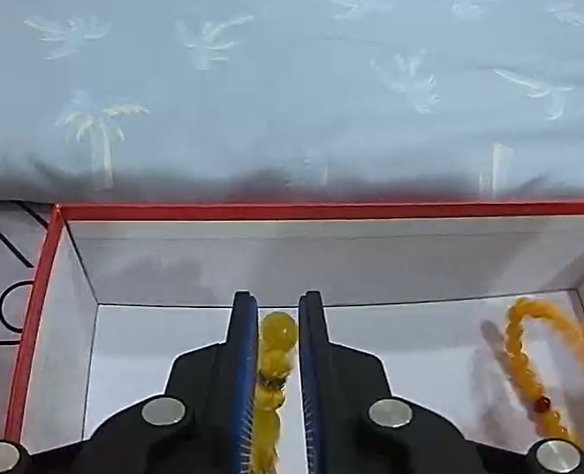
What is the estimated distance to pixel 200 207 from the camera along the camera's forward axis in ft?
0.568

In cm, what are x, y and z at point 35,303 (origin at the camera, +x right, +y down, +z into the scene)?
(-7.4, 2.1, 14.6)

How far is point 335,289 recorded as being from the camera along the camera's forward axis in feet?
0.703

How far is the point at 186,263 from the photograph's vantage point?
0.635ft

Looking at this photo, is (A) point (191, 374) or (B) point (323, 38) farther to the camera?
(B) point (323, 38)

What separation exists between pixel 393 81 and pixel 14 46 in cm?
20.2

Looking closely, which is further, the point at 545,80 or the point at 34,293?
the point at 545,80

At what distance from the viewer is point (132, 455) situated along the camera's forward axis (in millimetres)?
65

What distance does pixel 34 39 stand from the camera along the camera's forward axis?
0.831 ft

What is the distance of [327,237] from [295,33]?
5.69 inches

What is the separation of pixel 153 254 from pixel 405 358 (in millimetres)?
108

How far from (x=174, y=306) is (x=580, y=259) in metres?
0.177

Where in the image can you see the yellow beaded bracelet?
(270, 405)

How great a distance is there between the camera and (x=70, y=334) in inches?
7.02

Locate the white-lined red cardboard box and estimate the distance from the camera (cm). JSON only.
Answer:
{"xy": [348, 210], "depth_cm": 17.8}

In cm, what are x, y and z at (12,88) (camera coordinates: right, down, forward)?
(-13.6, -6.9, 23.2)

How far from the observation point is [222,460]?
0.070 metres

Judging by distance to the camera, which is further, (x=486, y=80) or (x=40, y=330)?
(x=486, y=80)

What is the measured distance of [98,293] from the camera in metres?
0.207
